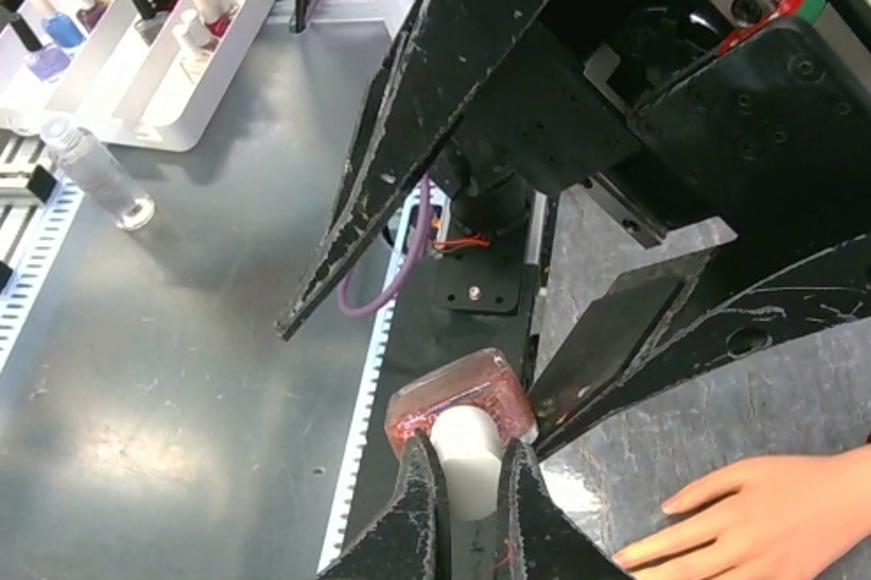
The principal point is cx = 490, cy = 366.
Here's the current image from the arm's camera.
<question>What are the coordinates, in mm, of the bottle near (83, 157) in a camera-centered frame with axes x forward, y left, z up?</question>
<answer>(585, 349, 179)</answer>
